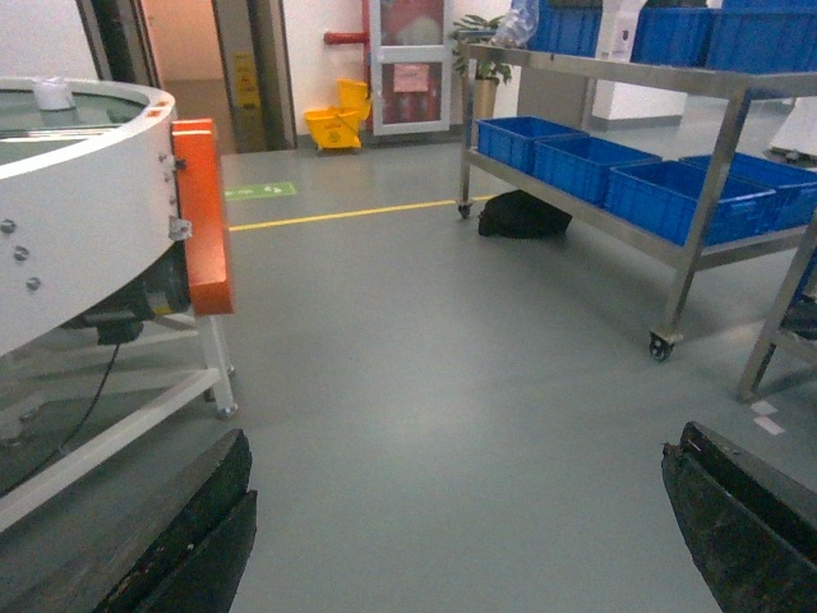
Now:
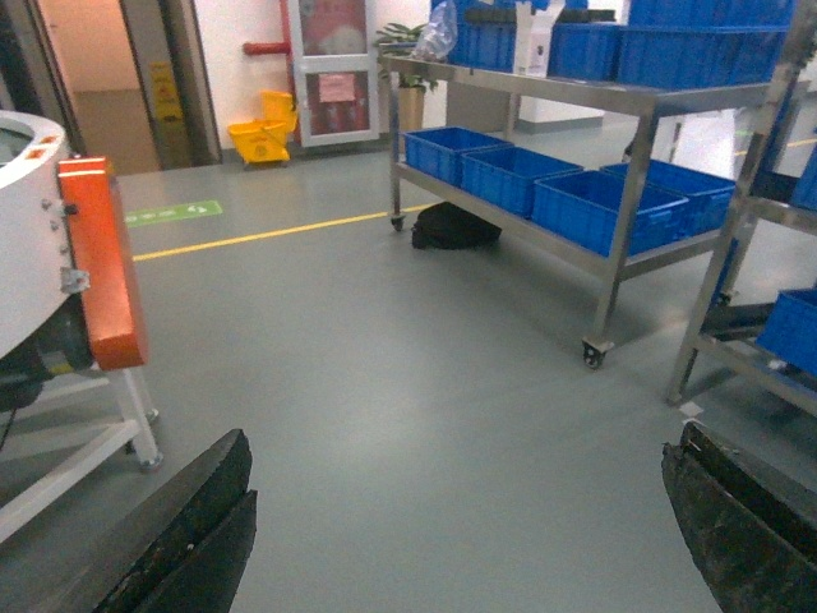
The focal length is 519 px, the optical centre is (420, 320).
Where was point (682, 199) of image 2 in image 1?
[768, 191]
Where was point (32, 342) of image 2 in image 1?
[140, 282]
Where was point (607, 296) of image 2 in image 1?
[679, 287]
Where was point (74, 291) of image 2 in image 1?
[178, 239]
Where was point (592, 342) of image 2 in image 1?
[660, 333]
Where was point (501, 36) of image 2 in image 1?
[584, 21]
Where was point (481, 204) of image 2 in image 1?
[553, 192]
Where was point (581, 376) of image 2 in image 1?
[646, 366]
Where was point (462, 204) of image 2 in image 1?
[533, 192]
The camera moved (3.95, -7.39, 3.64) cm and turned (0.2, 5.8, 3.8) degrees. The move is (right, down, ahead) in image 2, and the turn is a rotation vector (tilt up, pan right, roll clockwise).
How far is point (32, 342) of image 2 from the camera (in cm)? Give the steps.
Same point in image 1: (140, 282)
Lens distortion: small
Without the rotation = (140, 282) rotated by (-0.2, -5.8, -3.8) degrees = (66, 303)
Disparity in y = 303 − 342 = -39 px
Pixels from centre = 303 − 320 = -17 px
Depth = (focal length × move down − pixels from centre × move ahead) / disparity = (519 × (-7.39) − (-17) × 3.64) / (-39) = (-3835.41 − (-61.88)) / (-39) = -3773.53 / (-39) = 96.8 cm
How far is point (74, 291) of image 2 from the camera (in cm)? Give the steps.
Same point in image 1: (178, 239)
Lens distortion: small
Without the rotation = (178, 239) rotated by (-0.2, -5.8, -3.8) degrees = (106, 255)
Disparity in y = 255 − 291 = -36 px
Pixels from centre = 255 − 320 = -65 px
Depth = (focal length × move down − pixels from centre × move ahead) / disparity = (519 × (-7.39) − (-65) × 3.64) / (-36) = (-3835.41 − (-236.6)) / (-36) = -3598.81 / (-36) = 100.0 cm
